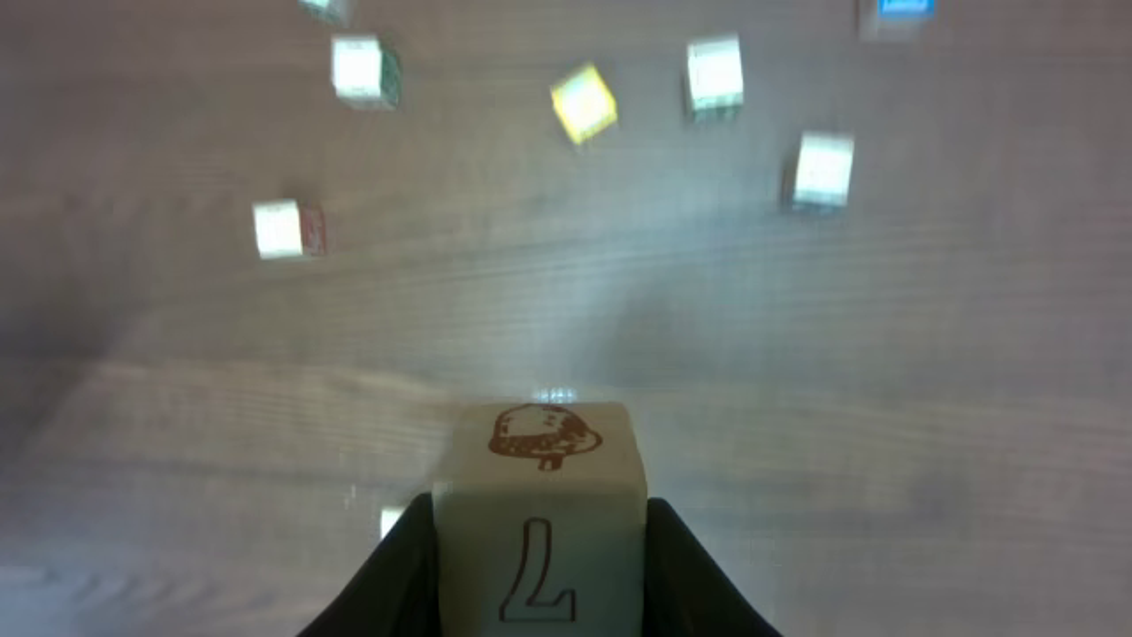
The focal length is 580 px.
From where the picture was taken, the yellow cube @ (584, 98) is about 34.0 cm away.
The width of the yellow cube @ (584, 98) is 3.1 cm.
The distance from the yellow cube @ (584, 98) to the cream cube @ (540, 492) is 30.2 cm.
